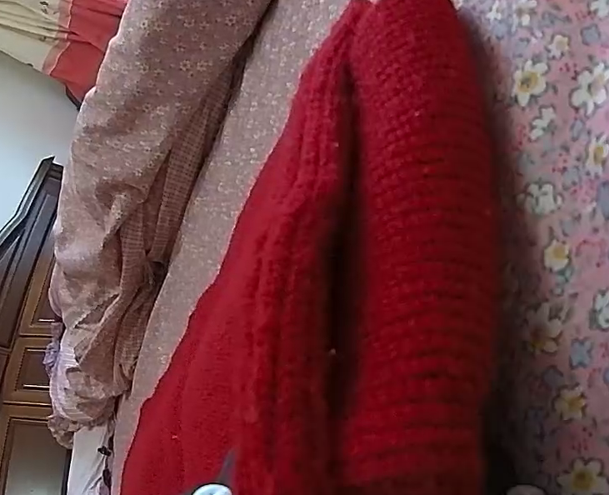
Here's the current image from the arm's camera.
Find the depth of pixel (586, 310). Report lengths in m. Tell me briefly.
That's 0.09m.

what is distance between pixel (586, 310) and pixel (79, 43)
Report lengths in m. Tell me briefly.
I'd say 2.82m.

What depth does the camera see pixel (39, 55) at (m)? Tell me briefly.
2.39m.

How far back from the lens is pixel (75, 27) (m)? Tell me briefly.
I'd estimate 2.29m.

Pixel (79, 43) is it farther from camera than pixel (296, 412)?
yes

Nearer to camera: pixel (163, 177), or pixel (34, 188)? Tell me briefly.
Going with pixel (163, 177).

